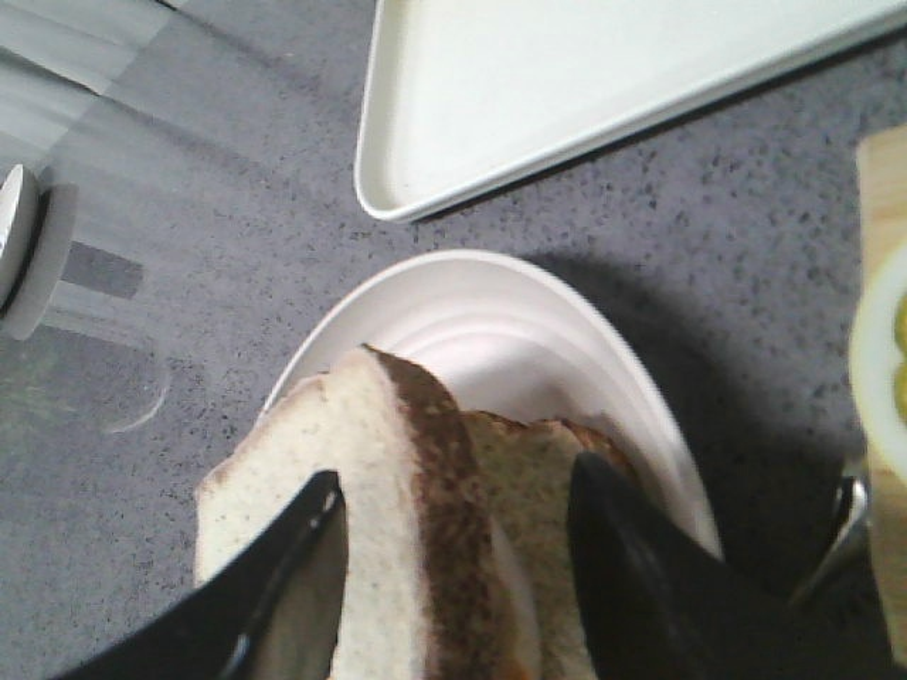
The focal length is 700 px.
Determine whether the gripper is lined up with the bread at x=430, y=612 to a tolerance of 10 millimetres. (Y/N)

N

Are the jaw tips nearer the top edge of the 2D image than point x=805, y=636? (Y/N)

Y.

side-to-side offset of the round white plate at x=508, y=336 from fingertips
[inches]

Best guess: 0.5 inches to the right.

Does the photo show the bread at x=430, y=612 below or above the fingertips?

In the photo, the bread at x=430, y=612 is below the fingertips.

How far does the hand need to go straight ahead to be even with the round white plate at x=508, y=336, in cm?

Roughly 8.4 centimetres.

